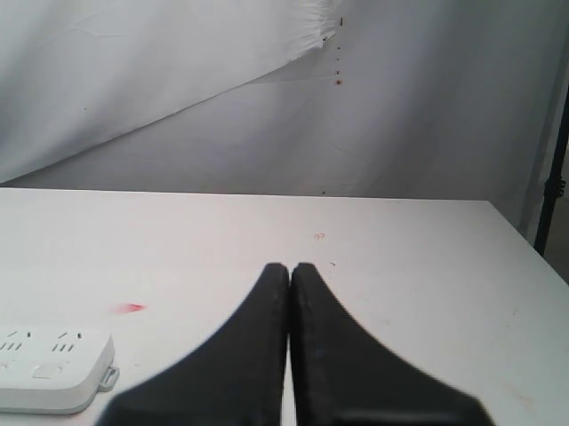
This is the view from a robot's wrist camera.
Which gripper-frame move puts the fingers right at the power strip?
1) right by 17.4 centimetres / down by 16.8 centimetres / forward by 17.1 centimetres 2) right by 17.4 centimetres / up by 16.8 centimetres / forward by 17.1 centimetres 3) left by 17.4 centimetres / up by 16.8 centimetres / forward by 17.1 centimetres 4) left by 17.4 centimetres / down by 16.8 centimetres / forward by 17.1 centimetres
=> 4) left by 17.4 centimetres / down by 16.8 centimetres / forward by 17.1 centimetres
